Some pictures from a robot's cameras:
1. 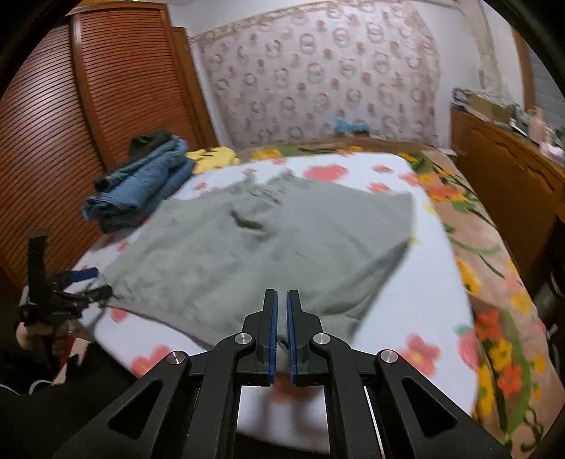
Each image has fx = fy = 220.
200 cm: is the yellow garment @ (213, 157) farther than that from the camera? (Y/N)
N
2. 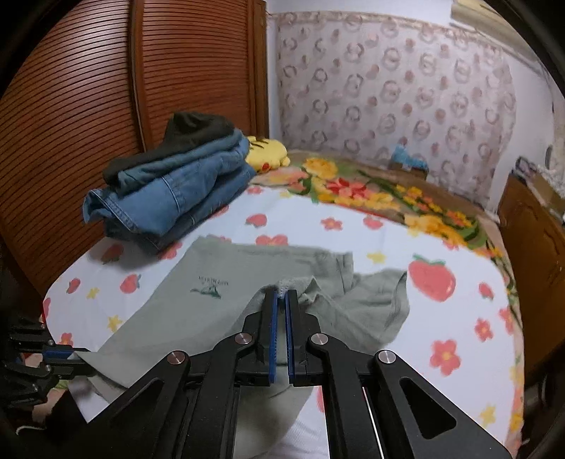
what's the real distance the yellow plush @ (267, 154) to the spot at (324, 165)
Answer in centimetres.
34.8 cm
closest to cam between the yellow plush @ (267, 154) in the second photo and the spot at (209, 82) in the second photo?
The spot at (209, 82) in the second photo, I think.
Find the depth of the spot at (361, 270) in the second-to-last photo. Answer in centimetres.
20.0 cm or so.
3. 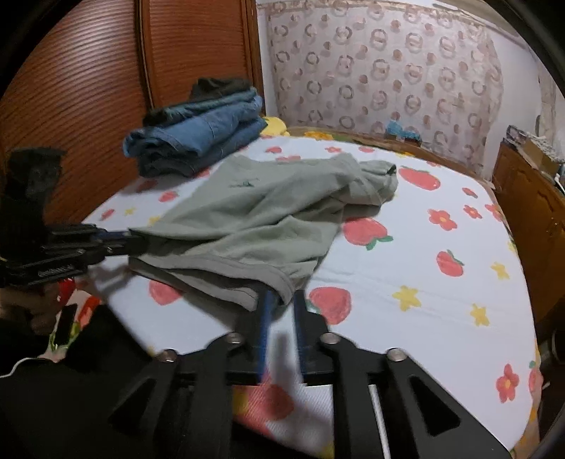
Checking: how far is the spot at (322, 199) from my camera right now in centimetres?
About 21.8 cm.
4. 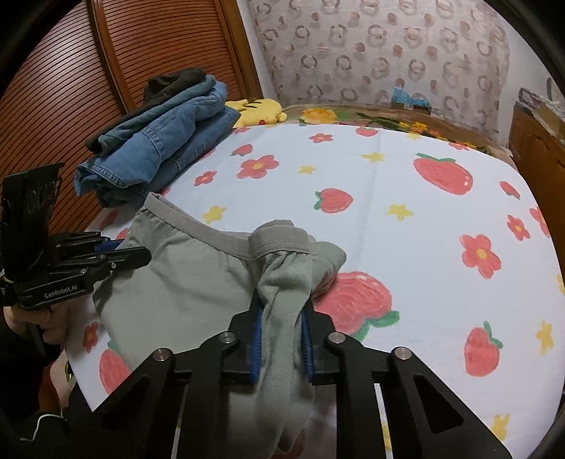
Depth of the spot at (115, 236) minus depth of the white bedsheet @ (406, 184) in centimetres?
My estimate is 5.5 cm.
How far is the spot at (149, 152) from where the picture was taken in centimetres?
Somewhere near 23.5 cm.
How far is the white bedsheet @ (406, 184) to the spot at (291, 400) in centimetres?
Best guess: 21.2 cm.
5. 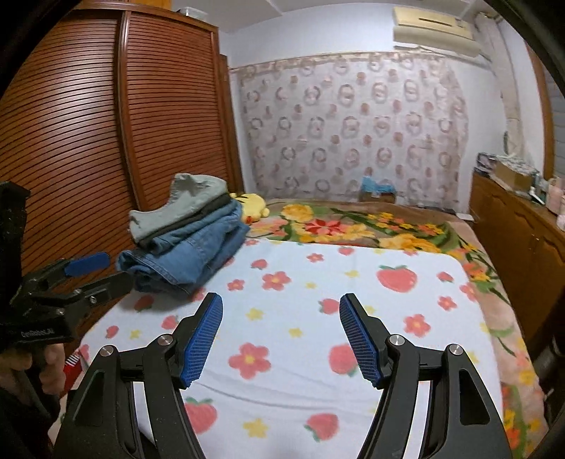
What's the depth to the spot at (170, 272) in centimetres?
Somewhere near 34.3 cm.
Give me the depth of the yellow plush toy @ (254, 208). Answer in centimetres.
129.0 cm or so.
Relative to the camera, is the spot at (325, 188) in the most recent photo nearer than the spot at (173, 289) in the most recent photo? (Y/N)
N
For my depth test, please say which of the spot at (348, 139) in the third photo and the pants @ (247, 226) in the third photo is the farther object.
The spot at (348, 139) in the third photo is further.
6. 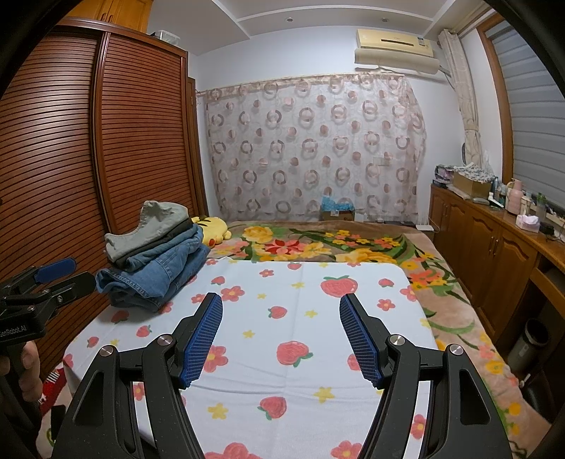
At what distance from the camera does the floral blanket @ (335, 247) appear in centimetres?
124.7 cm, roughly.
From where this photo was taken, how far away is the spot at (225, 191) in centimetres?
Somewhere near 241.6 cm.
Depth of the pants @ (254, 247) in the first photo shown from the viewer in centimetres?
The camera is 25.5 cm from the pants @ (254, 247) in the first photo shown.
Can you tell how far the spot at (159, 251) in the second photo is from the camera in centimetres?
I'd estimate 29.1 cm.
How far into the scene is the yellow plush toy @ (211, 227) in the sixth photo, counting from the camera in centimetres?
The yellow plush toy @ (211, 227) in the sixth photo sits about 132.7 cm away.
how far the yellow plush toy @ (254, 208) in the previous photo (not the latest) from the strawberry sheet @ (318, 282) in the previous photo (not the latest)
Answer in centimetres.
About 95.9 cm apart.
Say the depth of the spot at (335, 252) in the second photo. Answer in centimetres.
Roughly 28.2 cm from the viewpoint.
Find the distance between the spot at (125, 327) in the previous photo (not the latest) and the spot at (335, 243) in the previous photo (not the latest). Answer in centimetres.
Somewhere around 92.6 cm.
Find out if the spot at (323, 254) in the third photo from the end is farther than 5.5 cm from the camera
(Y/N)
Y
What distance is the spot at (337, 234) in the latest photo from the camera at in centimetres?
The camera is 139.6 cm from the spot at (337, 234) in the latest photo.
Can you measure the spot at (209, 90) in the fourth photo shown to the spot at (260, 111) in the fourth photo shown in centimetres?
Close to 79.2 cm.
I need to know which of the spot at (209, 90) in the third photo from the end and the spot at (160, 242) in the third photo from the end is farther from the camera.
the spot at (209, 90) in the third photo from the end
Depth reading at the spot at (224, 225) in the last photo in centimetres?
Approximately 142.1 cm.
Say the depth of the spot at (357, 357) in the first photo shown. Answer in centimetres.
It's roughly 7.1 cm from the lens.
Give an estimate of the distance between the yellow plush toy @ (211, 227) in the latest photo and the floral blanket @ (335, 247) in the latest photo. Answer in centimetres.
They're about 75.8 cm apart.
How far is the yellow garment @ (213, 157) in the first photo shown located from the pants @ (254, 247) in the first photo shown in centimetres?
Looks like 114.2 cm.
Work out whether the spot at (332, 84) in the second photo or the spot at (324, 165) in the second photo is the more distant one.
It would be the spot at (332, 84) in the second photo.
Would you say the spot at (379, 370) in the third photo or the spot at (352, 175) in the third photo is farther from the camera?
I think the spot at (352, 175) in the third photo.
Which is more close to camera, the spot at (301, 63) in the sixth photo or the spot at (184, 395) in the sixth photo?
The closer one is the spot at (184, 395) in the sixth photo.
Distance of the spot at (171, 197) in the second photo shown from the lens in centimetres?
The depth is 26.0 cm.
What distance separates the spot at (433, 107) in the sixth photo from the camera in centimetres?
Around 149.3 cm.
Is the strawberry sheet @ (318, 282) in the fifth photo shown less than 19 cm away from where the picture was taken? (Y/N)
N
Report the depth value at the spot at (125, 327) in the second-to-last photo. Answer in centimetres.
That's 32.2 cm.
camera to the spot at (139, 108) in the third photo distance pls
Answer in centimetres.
65.8 cm.
